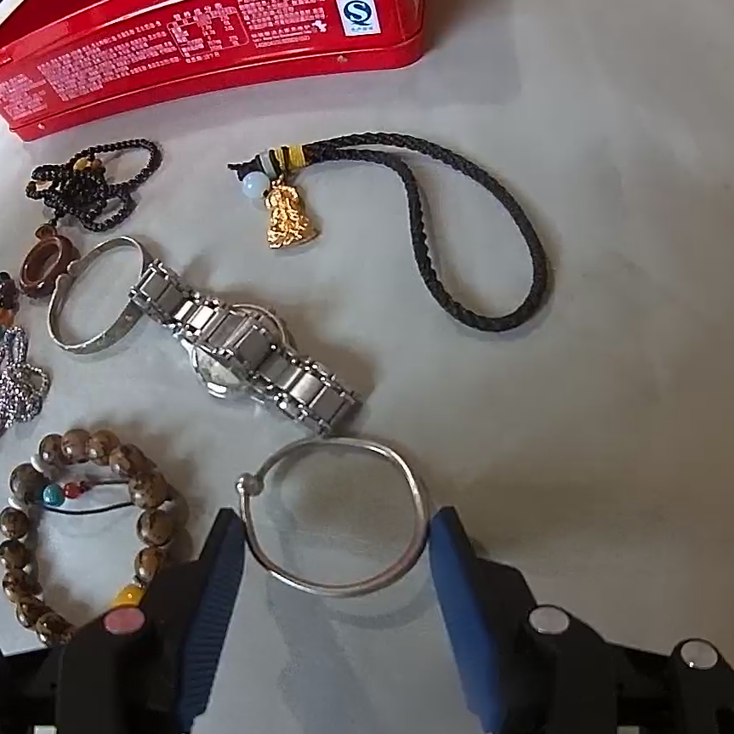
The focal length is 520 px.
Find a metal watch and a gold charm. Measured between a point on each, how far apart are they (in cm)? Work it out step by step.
Metal watch: pixel (230, 335), depth ~ 15.0 cm
Gold charm: pixel (291, 228), depth ~ 16.8 cm
Gap across the image ~ 4.1 cm
Depth gap = 16.8 - 15.0 = 1.8 cm
Straight-line distance = sqrt(gap across the image**2 + depth gap**2) = sqrt(4.1**2 + 1.8**2) = 4.5 cm
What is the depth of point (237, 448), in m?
0.15
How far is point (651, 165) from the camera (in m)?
0.15
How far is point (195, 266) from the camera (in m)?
0.18
